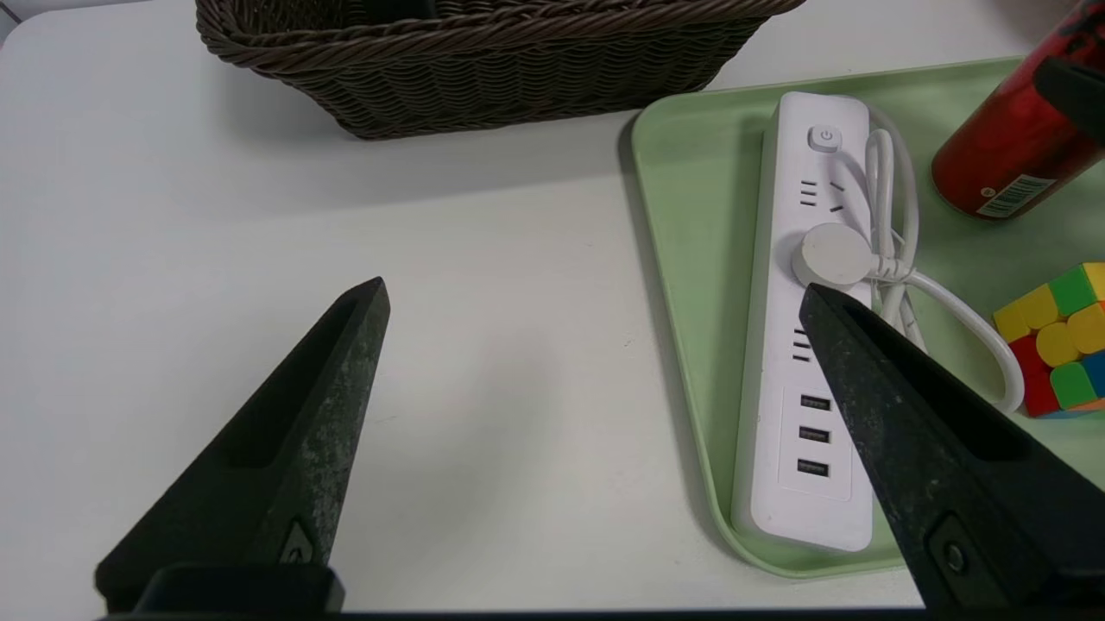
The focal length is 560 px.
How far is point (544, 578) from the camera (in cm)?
24.5
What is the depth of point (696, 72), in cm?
31.8
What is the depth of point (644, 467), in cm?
26.3
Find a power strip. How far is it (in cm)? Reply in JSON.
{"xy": [799, 481], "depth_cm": 22.6}
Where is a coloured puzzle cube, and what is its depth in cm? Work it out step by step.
Pixel: (1049, 326)
Edges: (1049, 282), (1049, 416)
Size in pixels = 416 - 282 = 134 px
Physical size ~ 6.1 cm
Distance = focal length * physical size / size in pixels = 560 * 6.1 / 134 = 25.5 cm
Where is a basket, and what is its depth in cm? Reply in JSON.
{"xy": [515, 61], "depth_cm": 28.0}
